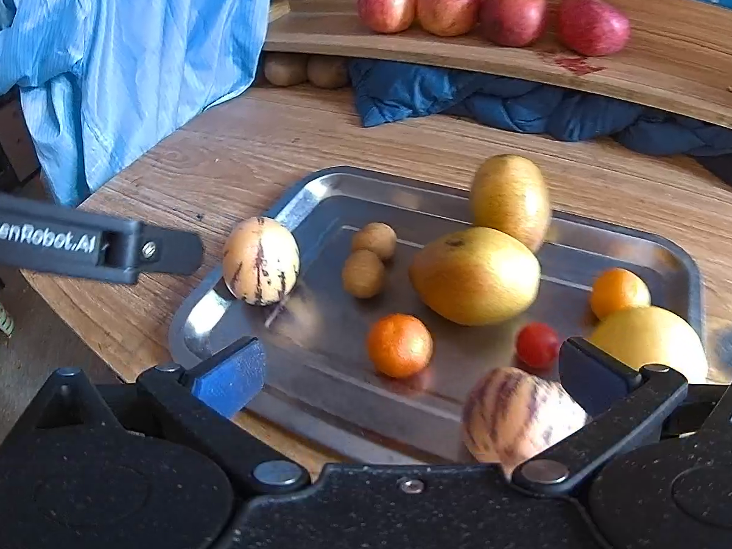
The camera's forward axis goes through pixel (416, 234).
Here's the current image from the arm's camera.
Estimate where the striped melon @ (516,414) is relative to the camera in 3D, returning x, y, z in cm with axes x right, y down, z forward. (4.1, 7.3, 16.7)
